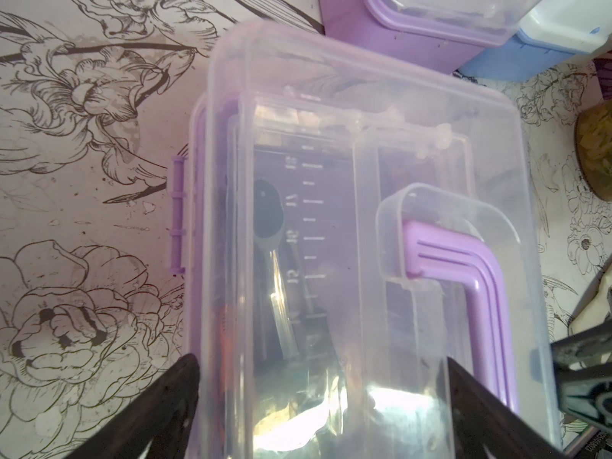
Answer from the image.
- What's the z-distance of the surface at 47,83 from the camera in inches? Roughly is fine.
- about 6 inches
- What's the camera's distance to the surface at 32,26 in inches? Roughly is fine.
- about 6 inches
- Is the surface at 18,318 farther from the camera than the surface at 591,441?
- no
